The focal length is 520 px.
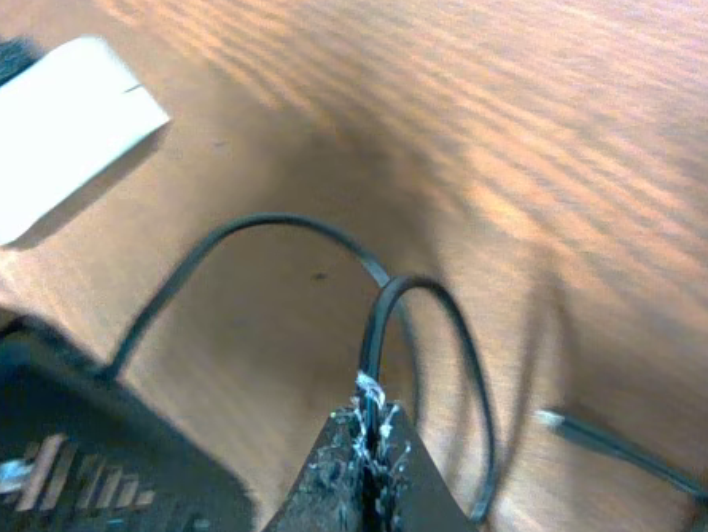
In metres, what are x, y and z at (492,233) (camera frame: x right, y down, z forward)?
(0.064, -0.015, 0.240)

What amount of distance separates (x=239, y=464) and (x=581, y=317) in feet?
0.52

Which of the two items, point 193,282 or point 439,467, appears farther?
point 193,282

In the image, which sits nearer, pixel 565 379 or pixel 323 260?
pixel 565 379

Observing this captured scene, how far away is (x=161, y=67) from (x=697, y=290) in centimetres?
34.1

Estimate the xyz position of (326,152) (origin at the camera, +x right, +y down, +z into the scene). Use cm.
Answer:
(-1.5, -6.3, 28.5)

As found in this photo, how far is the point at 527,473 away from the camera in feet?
0.64

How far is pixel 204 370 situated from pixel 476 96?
19.8 centimetres

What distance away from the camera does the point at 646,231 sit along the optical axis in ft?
0.73

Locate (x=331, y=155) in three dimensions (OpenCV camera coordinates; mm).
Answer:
(-12, -60, 283)

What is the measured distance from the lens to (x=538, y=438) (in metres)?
0.20

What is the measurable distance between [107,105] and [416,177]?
17.7 cm

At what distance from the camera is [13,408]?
0.331ft

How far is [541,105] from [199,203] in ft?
0.63

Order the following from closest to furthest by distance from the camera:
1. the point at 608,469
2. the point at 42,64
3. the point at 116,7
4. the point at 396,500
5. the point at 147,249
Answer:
the point at 396,500 → the point at 42,64 → the point at 608,469 → the point at 147,249 → the point at 116,7

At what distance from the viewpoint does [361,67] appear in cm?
30.4

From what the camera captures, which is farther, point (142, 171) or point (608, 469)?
point (142, 171)

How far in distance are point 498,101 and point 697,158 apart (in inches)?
3.77

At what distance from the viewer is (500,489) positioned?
195 millimetres

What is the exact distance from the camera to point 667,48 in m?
0.26

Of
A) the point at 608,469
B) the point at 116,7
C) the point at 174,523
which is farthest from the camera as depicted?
the point at 116,7

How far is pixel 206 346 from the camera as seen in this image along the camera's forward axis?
0.26 meters

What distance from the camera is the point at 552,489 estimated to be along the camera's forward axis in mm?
191
